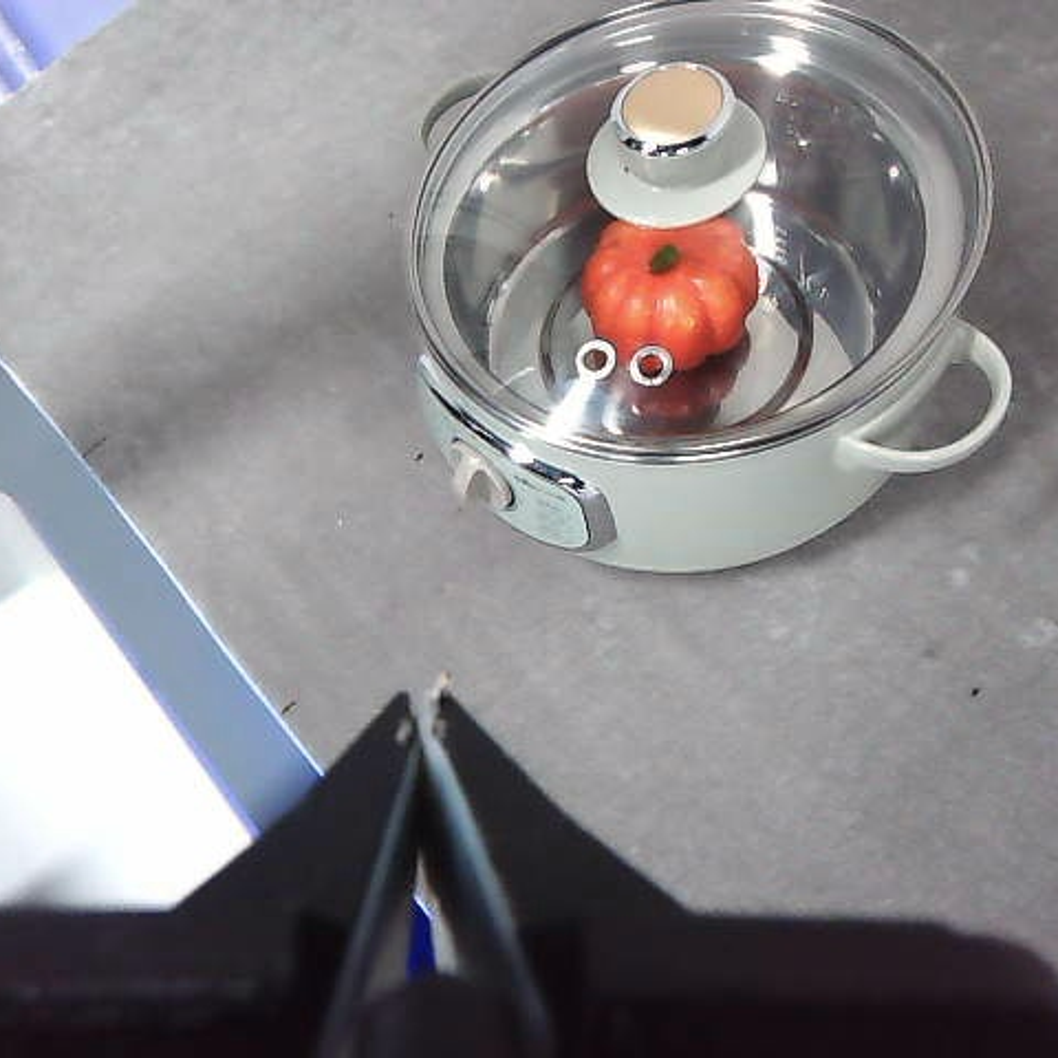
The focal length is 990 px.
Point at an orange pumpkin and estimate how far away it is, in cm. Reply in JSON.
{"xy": [677, 287], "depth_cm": 44.8}
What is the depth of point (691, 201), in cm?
39.3
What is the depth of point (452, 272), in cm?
47.8
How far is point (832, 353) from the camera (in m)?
0.502
